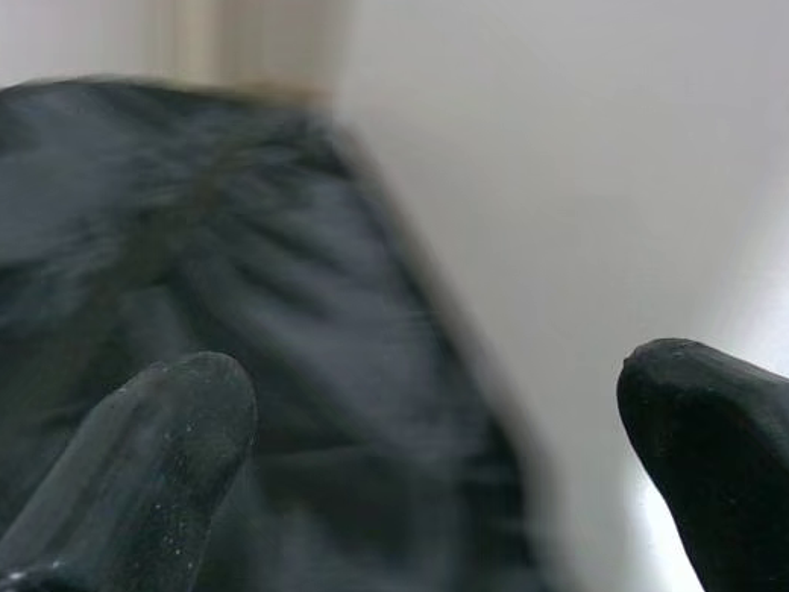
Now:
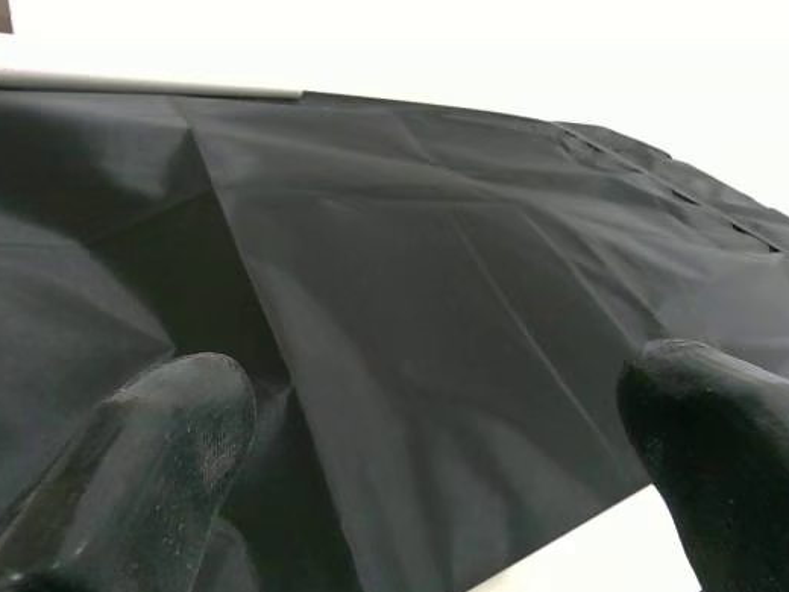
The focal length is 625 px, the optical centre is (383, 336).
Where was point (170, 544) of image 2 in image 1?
on the gripper
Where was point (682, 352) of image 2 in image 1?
on the gripper
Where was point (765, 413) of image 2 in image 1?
on the gripper
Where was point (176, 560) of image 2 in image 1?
on the gripper
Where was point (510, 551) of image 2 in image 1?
out of view
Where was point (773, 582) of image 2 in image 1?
on the gripper
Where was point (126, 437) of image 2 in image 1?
on the gripper
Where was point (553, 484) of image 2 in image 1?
out of view
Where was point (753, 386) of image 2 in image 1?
on the gripper
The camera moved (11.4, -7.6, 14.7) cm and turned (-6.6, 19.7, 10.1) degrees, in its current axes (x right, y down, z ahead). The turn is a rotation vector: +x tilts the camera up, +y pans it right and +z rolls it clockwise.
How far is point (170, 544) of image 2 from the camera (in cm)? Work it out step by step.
In image 1: it moves with the camera, so can't triangulate
Estimated depth ≈ 7.1 cm
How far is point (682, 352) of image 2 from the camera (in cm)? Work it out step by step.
In image 1: it moves with the camera, so can't triangulate
Estimated depth ≈ 9.1 cm
